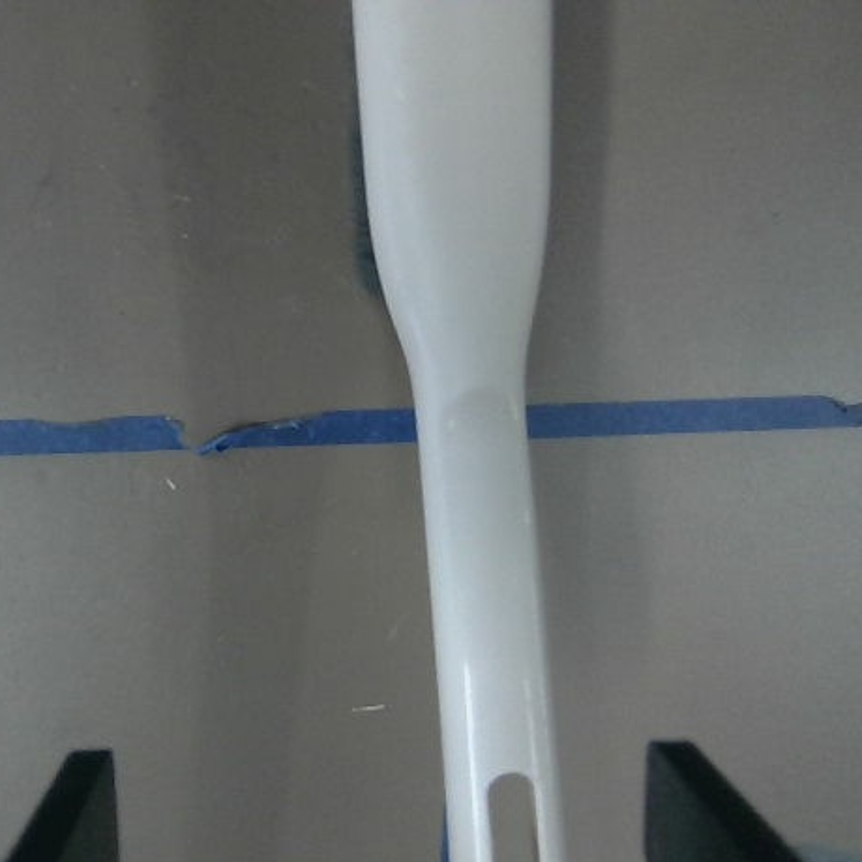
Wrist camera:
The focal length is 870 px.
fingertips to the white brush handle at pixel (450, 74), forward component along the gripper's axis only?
2.1cm.
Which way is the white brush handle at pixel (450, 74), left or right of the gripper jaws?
Right.
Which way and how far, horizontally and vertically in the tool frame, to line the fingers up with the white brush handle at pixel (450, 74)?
Right by 1.5cm and up by 13.1cm.
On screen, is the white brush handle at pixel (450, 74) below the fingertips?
No.
